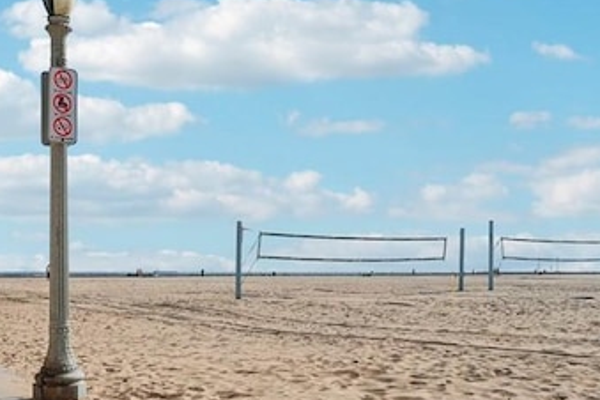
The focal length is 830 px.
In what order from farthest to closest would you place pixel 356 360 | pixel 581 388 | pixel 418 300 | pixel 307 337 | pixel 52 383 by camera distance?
pixel 418 300 > pixel 307 337 > pixel 356 360 > pixel 581 388 > pixel 52 383

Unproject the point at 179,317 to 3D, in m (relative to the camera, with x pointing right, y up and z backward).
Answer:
(-3.22, -3.15, -21.91)

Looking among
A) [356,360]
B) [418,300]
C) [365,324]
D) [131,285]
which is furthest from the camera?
[131,285]

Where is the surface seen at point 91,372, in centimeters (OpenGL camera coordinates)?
(-271, -224, -1048)

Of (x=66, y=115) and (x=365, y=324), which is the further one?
(x=365, y=324)

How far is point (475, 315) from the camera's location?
21.1 m

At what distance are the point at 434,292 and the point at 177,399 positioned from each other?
28221mm

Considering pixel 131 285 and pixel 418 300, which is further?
pixel 131 285

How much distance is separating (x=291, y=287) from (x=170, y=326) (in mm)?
27944

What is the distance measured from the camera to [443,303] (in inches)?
1049

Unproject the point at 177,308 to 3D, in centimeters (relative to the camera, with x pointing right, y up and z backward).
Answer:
(-387, -345, -2599)

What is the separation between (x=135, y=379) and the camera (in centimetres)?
982

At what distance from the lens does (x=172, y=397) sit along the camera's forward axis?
864 cm

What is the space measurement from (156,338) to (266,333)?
2413 mm

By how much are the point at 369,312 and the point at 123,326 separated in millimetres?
7446

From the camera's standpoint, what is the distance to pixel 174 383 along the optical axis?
31.5ft

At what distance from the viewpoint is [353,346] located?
14095mm

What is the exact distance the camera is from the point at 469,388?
9560 millimetres

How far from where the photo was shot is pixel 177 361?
11692 millimetres

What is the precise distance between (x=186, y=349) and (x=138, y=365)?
233 centimetres

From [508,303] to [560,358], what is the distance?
1408cm

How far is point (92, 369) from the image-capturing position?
1083cm

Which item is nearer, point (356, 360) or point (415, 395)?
point (415, 395)
